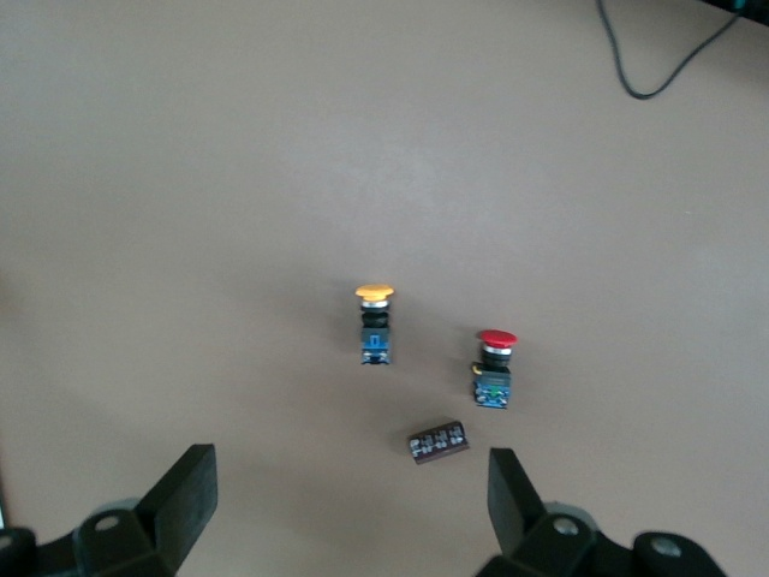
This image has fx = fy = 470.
### I need the distance between the fingertips and the yellow button at pixel 373,293.
31.4 centimetres

### I need the distance between the fingertips and the red-capped button at pixel 498,339.
34.2 centimetres

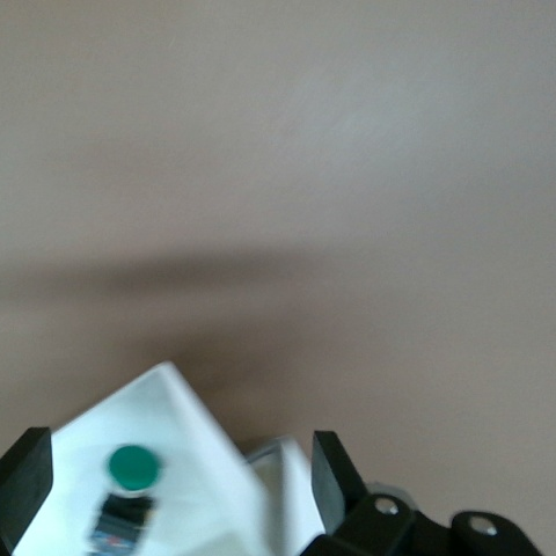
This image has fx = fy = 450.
### I need the distance between the fingertips and the green button at pixel 132,466.
16.6 centimetres

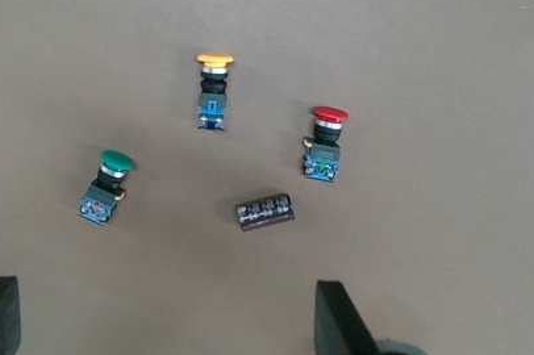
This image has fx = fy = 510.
### I need the distance between the fingertips and the red-capped button at pixel 336,116.
41.1 centimetres

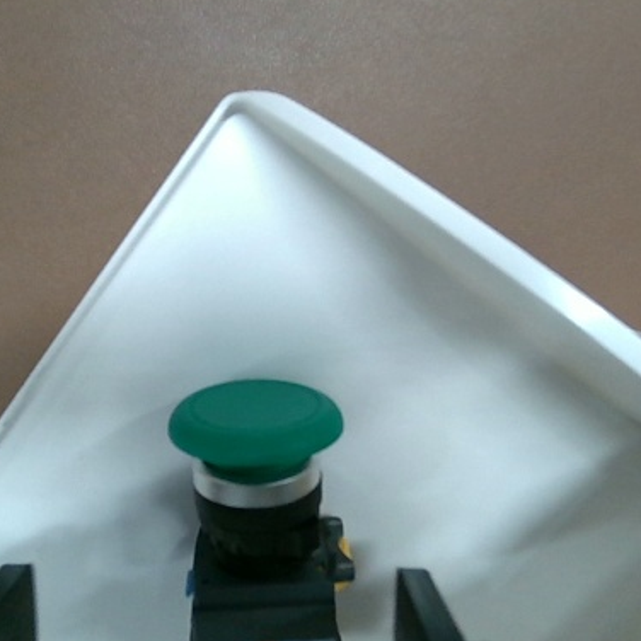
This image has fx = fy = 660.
### I need the distance between the fingertips and the green button at pixel 254,430.
4.5 centimetres

